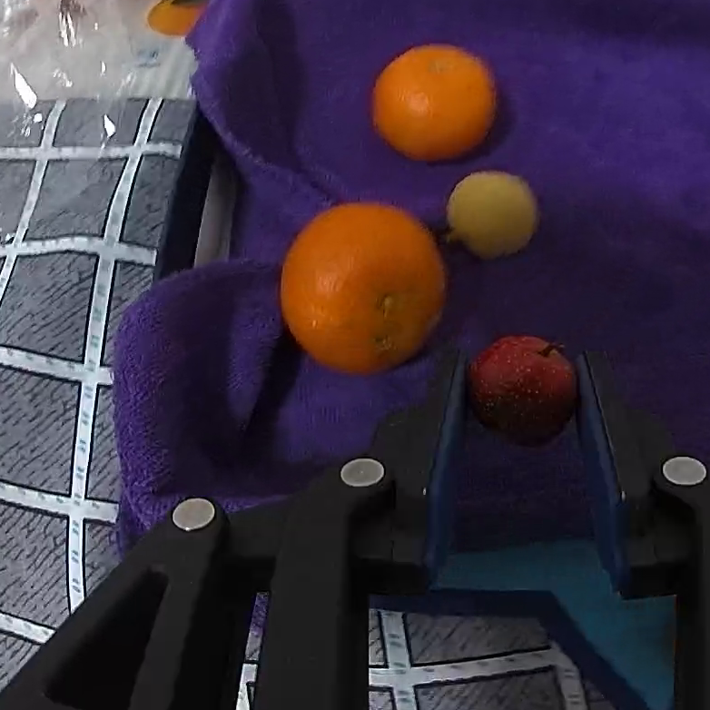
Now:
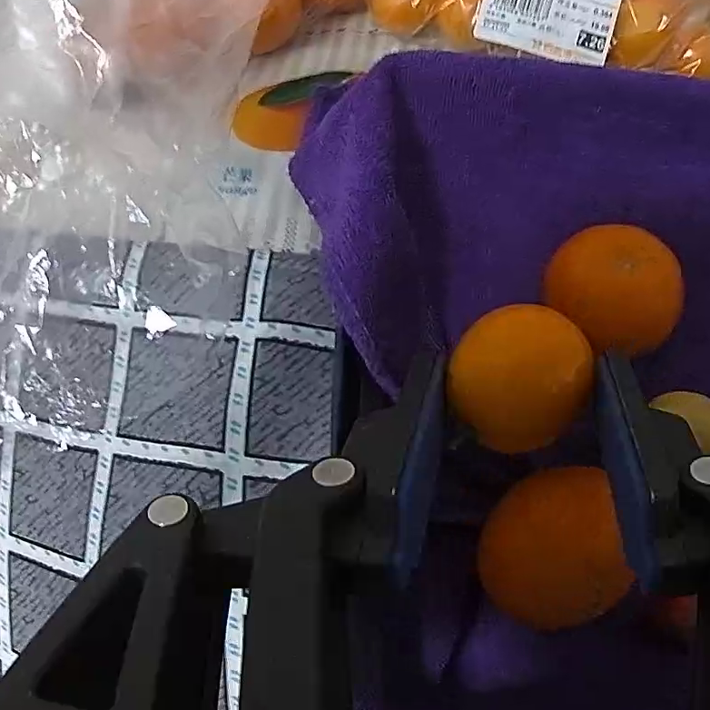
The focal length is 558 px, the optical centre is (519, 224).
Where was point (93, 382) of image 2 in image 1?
[11, 205]
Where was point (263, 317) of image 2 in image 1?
[150, 140]
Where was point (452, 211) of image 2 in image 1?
[310, 59]
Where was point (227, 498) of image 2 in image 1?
[99, 281]
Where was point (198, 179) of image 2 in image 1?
[113, 52]
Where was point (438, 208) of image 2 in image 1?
[298, 56]
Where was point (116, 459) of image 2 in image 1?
[19, 259]
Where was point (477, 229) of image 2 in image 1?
[329, 73]
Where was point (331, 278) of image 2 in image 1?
[195, 78]
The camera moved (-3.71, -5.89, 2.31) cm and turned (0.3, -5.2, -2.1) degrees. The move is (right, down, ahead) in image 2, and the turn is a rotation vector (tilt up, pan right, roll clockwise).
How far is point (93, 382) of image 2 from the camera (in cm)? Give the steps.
Match in image 1: (11, 205)
Lens distortion: too large to triangulate
Depth by eye ~ 12.5 cm
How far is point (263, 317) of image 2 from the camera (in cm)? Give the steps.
Match in image 1: (150, 140)
Lens distortion: too large to triangulate
Depth by eye ~ 14.8 cm
